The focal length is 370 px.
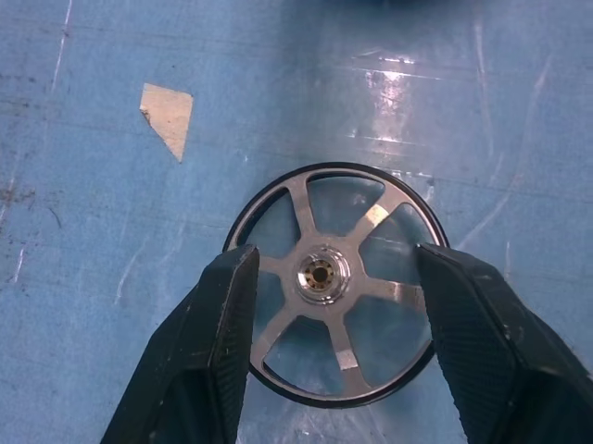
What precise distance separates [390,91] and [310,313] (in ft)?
0.309

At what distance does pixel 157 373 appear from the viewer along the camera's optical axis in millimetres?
61

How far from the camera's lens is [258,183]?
0.154m

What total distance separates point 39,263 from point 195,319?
0.144m

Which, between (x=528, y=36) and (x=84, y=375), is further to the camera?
(x=84, y=375)

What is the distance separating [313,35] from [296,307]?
0.370 ft

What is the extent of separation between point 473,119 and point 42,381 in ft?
0.738

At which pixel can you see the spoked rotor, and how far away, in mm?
[337,285], 127 mm

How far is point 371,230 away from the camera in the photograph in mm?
133

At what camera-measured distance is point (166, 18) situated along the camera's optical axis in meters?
0.162

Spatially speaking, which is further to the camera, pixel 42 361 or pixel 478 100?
pixel 42 361

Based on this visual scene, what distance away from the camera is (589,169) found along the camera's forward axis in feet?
0.455

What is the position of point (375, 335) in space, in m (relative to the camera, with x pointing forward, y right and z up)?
(0.136, 0.029, -0.041)

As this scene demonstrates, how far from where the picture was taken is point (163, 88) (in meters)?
0.161

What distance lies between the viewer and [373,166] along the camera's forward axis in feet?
0.479

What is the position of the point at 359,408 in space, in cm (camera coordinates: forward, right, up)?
(13.9, 2.3, -7.0)

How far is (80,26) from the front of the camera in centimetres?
16.8
